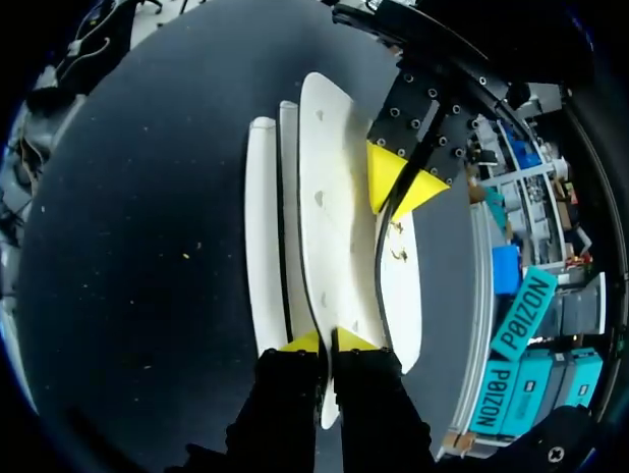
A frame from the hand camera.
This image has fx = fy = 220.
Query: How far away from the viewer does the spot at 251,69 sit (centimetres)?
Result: 15.8 cm
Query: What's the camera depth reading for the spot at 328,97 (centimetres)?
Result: 11.7 cm
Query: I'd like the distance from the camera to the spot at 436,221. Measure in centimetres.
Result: 30.2 cm
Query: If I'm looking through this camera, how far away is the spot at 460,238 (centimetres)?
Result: 36.7 cm
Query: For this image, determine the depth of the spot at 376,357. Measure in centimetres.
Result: 7.2 cm
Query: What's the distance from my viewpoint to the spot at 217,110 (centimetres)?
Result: 13.6 cm
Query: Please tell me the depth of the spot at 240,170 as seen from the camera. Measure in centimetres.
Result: 14.2 cm
